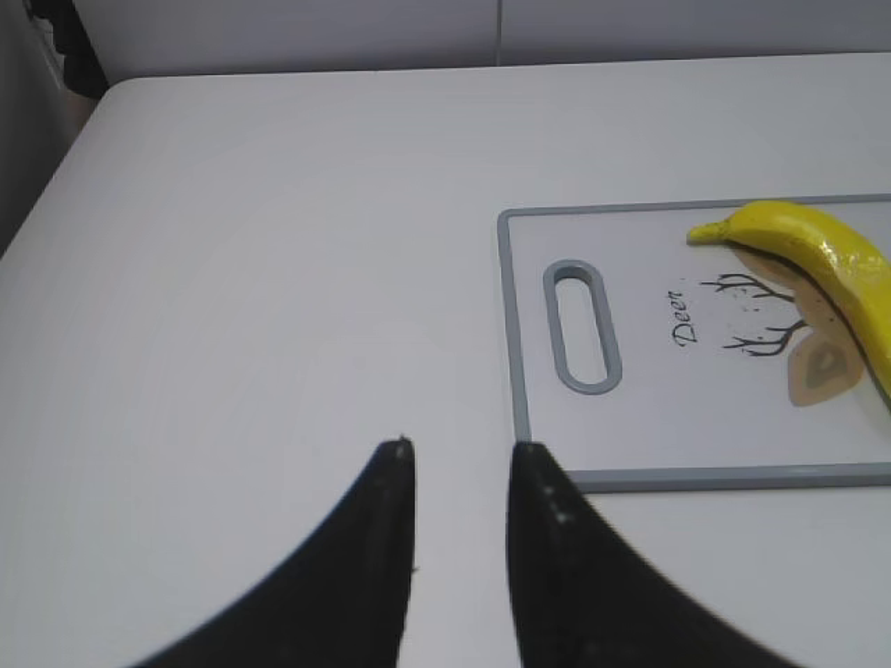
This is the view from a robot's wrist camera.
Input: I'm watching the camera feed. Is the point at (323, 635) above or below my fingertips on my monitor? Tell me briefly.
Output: In the image, the point at (323, 635) is below the fingertips.
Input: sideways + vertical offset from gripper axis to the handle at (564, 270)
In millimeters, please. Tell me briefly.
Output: You'd move 76 mm to the right and 65 mm down.
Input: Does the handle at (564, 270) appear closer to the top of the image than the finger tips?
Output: Yes.
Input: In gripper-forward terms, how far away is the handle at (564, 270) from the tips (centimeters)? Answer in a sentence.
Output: Along the gripper's pointing direction, the handle at (564, 270) lies ahead of the fingertips by 35.2 cm.
